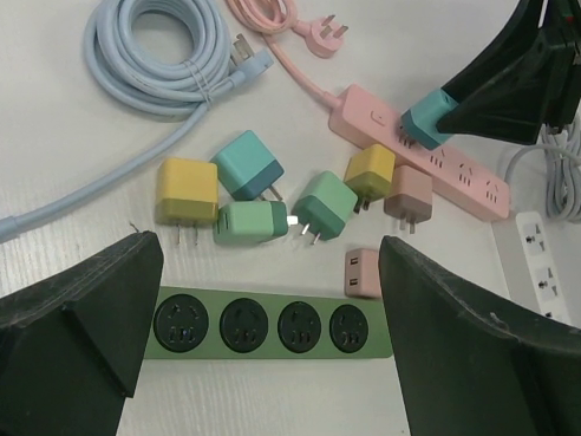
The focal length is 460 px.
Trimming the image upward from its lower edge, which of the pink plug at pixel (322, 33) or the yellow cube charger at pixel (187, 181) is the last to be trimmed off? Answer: the pink plug
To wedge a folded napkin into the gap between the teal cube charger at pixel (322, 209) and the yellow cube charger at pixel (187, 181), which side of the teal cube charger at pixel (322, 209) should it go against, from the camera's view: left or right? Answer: left
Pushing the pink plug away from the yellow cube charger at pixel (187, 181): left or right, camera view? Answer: right
